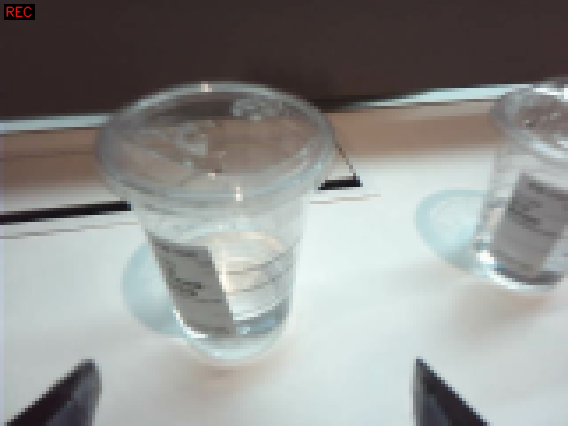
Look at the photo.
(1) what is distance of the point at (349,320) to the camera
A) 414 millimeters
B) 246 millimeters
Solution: B
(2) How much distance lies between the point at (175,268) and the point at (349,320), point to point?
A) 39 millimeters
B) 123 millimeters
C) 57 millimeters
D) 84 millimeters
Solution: B
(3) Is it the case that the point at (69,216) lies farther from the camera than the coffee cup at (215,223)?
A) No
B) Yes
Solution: B
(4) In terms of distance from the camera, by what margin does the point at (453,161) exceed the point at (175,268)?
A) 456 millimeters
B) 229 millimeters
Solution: B
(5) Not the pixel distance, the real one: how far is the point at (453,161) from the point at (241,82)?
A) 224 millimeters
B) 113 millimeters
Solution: A
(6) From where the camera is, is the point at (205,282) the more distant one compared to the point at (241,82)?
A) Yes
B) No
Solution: B
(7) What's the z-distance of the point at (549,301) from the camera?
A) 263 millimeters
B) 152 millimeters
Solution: A
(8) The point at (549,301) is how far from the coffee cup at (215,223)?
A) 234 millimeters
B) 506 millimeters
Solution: A
